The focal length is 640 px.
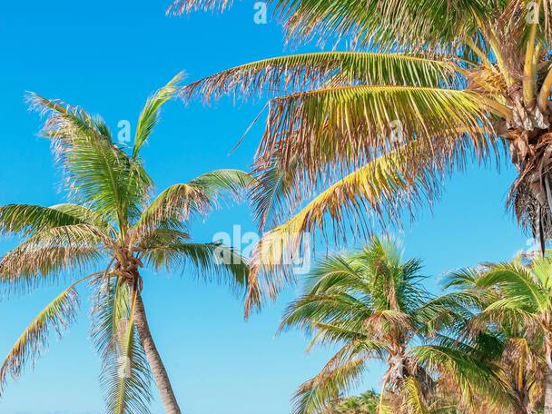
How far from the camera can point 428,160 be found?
7.98 m

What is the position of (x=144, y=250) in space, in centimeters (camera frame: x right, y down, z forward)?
(-213, 72, 1025)

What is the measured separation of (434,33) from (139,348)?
21.5 feet

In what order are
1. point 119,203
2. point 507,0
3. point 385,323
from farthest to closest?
point 385,323 → point 119,203 → point 507,0

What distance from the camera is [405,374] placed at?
1314 centimetres

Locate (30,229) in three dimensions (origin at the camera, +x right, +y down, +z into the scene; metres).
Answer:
(-3.73, 0.36, 9.60)

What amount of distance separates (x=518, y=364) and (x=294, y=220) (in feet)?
27.9

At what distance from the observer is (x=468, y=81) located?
8.05 meters

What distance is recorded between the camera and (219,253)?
10665 mm

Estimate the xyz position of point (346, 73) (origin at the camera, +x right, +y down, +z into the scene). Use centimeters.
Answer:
(82, -152, 778)

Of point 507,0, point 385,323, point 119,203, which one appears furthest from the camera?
point 385,323

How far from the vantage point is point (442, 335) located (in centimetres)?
1418

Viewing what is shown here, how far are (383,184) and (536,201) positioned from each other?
1.73 meters

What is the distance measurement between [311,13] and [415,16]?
133 centimetres

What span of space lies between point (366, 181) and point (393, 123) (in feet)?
3.33

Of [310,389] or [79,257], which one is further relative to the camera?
[310,389]

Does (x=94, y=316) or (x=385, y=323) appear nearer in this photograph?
(x=94, y=316)

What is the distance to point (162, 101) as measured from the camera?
10533 mm

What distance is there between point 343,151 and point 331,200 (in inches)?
30.1

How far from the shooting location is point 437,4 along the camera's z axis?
24.5ft

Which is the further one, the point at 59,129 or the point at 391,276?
the point at 391,276

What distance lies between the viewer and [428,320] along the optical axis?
560 inches

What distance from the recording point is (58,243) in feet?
31.6
